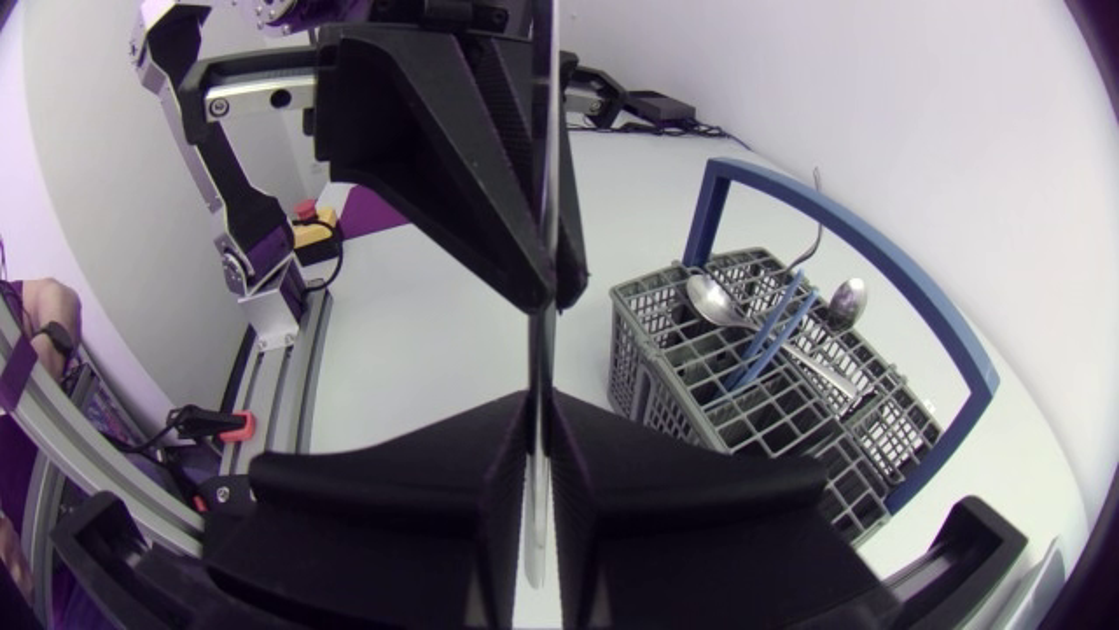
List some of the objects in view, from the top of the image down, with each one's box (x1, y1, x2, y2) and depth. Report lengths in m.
1. gray cutlery basket: [608, 248, 941, 542]; 0.212 m
2. silver spoon: [685, 275, 858, 401]; 0.232 m
3. silver spoon: [827, 278, 867, 332]; 0.205 m

